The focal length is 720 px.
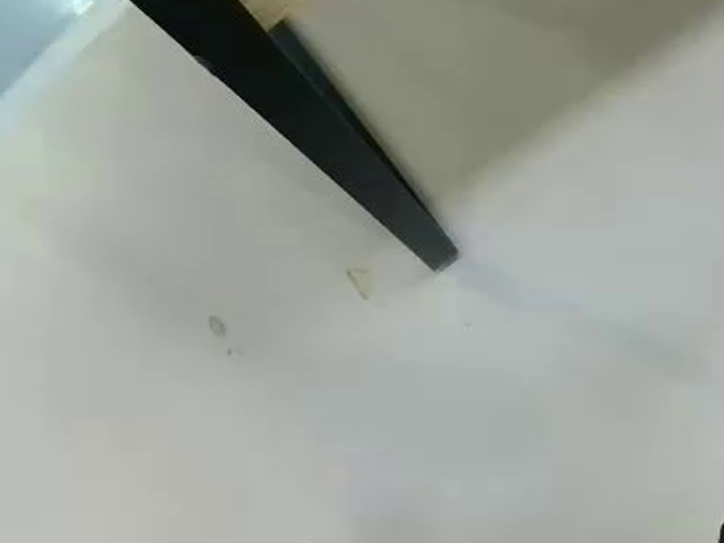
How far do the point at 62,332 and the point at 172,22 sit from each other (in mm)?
235

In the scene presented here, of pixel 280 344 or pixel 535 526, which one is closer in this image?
pixel 535 526

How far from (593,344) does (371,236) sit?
9.0 cm

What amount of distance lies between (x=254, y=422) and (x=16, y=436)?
0.417 ft

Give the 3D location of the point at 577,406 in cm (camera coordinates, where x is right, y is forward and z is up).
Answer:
(7.2, 23.0, -4.5)

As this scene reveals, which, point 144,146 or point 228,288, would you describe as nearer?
point 228,288

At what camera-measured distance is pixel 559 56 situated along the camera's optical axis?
0.26m

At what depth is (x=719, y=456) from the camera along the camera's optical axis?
21.1 centimetres

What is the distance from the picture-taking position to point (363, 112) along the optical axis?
28.2 centimetres

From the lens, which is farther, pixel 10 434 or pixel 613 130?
pixel 10 434

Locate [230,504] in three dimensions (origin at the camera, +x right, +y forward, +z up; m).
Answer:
(-0.052, 0.262, -0.087)

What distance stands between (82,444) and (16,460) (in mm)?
43

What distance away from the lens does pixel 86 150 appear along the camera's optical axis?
0.33 metres

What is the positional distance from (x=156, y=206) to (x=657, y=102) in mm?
207

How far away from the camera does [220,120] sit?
0.995ft

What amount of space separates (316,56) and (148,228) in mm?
101

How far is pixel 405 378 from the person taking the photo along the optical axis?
0.25m

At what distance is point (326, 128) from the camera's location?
0.15m

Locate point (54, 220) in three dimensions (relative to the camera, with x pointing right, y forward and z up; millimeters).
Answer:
(-147, 323, 27)

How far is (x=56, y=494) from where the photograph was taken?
0.29 meters

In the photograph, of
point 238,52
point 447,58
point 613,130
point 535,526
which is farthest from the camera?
point 447,58

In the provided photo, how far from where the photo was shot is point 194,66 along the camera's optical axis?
1.036 feet

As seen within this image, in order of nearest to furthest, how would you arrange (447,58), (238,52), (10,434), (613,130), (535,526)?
(238,52) < (535,526) < (613,130) < (447,58) < (10,434)
